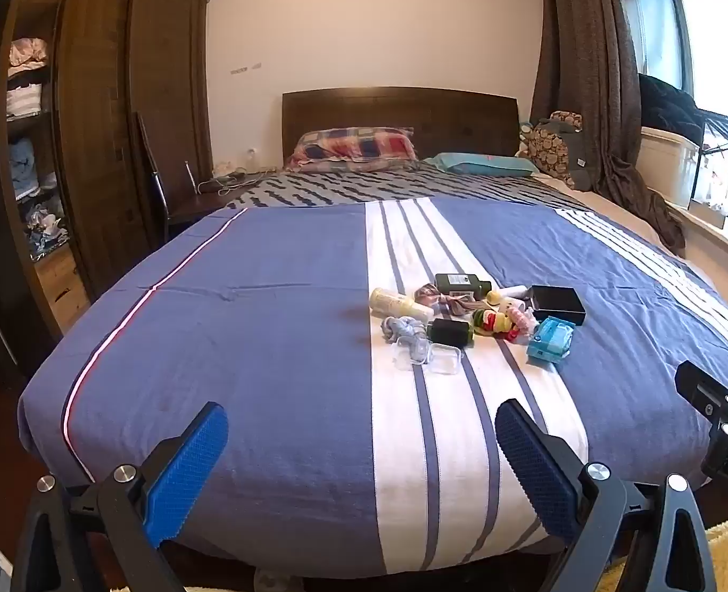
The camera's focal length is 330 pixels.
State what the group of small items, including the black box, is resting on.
The bed
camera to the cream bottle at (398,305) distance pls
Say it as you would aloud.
Forty-one centimetres.
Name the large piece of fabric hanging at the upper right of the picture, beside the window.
It is a brown curtain.
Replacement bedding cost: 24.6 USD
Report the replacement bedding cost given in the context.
24.6 USD
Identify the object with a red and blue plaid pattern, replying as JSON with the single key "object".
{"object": "pillow"}
